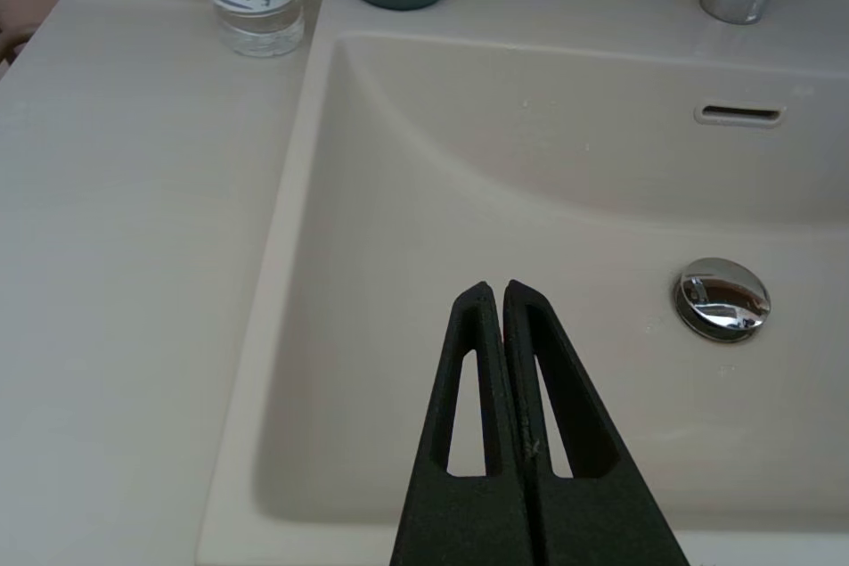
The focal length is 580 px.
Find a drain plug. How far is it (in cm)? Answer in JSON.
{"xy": [721, 296], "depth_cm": 43.2}
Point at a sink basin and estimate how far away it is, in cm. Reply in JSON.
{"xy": [567, 165], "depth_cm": 45.5}
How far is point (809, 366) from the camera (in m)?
0.412
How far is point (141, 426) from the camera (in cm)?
28.5
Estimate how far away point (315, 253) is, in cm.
29.0
